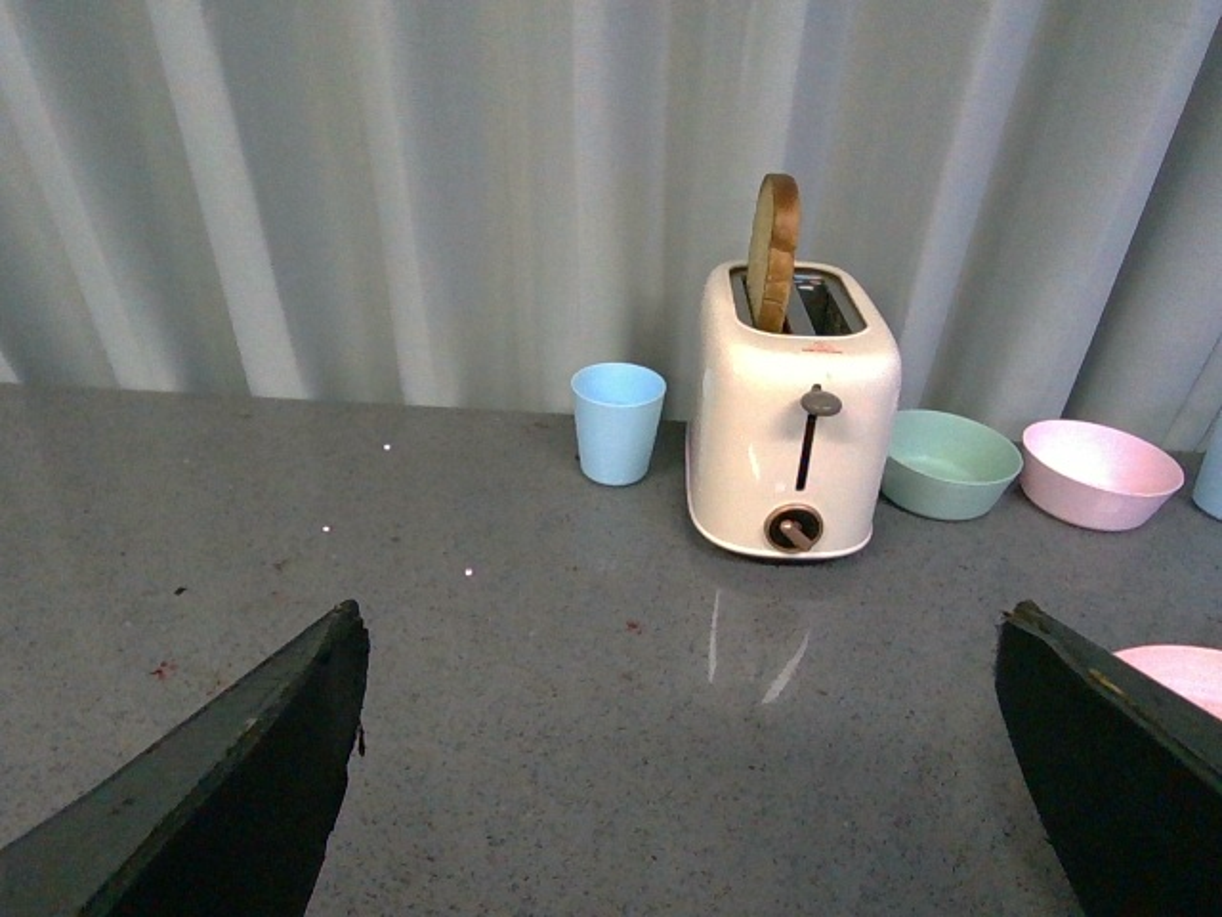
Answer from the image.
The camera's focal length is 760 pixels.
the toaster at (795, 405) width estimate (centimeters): 13.0
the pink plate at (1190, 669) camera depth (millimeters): 437
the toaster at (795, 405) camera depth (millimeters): 481
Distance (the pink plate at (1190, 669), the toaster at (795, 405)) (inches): 10.7
